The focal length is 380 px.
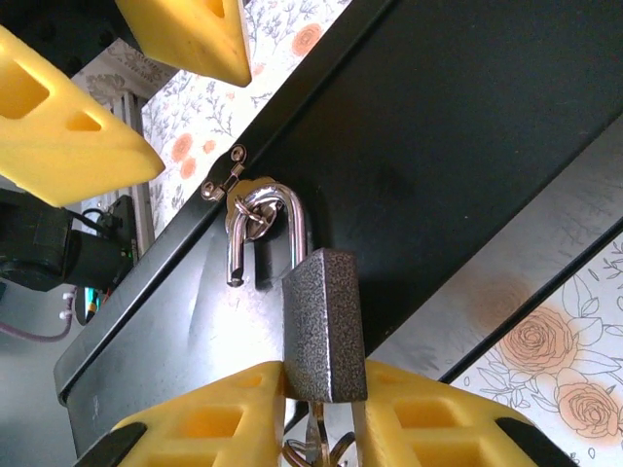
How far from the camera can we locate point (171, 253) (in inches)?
5.59

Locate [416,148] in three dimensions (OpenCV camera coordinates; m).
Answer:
(0.026, -0.022, 0.097)

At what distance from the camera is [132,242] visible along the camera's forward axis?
47.2 cm

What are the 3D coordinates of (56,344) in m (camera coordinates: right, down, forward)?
(-0.347, 0.151, 0.507)

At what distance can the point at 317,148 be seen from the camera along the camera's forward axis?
0.378 feet

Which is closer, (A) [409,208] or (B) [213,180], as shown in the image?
(A) [409,208]

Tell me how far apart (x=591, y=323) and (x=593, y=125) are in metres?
0.18

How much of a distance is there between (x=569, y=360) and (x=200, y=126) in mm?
441

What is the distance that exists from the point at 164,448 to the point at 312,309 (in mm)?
33

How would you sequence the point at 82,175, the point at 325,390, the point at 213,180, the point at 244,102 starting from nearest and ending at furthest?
the point at 325,390
the point at 82,175
the point at 213,180
the point at 244,102

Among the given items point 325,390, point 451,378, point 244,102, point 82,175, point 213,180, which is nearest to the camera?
point 325,390

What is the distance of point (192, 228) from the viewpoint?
13.7 cm

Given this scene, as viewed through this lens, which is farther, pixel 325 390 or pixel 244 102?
pixel 244 102

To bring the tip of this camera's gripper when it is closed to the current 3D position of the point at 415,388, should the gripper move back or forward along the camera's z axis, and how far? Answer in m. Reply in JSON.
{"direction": "back", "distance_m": 0.019}

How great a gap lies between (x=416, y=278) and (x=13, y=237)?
40.6cm

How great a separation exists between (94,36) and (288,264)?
4.36 inches

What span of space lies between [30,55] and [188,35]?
0.123ft

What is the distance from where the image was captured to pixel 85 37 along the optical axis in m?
0.13

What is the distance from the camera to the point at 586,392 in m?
0.20

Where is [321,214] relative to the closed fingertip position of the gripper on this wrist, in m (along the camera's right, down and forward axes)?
(0.001, -0.041, 0.015)

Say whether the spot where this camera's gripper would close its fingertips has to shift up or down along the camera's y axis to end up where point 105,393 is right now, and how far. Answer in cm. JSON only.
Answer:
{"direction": "down", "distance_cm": 2.7}

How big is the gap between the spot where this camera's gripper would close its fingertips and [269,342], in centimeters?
1.9

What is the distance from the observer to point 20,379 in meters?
0.54

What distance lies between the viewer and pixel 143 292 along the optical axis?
147 millimetres

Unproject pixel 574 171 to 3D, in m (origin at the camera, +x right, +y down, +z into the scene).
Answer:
(0.056, -0.013, 0.081)

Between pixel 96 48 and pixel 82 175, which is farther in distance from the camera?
pixel 96 48

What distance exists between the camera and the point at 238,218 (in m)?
0.11
